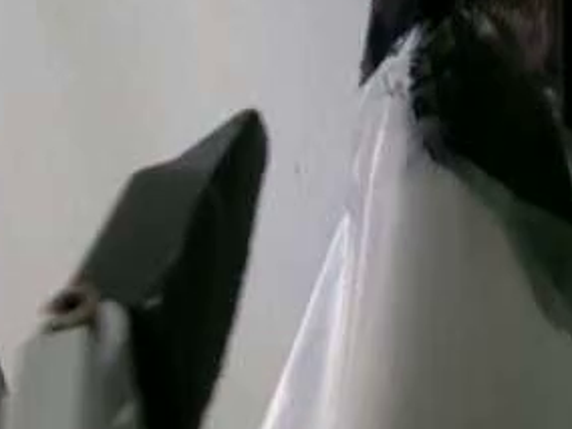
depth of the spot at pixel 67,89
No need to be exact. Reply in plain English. About 385 millimeters from the camera.
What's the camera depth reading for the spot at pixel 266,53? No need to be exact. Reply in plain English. 230 millimeters or so.
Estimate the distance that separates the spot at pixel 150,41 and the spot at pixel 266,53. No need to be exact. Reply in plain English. About 83 millimeters apart.
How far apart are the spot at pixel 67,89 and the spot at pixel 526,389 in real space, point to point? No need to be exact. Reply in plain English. The distance is about 299 millimeters.
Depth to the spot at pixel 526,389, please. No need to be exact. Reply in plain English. Maybe 164 millimeters.
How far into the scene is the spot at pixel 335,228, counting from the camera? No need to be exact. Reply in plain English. It's roughly 230 millimeters from the lens.
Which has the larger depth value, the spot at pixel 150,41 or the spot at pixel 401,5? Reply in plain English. The more distant is the spot at pixel 150,41.
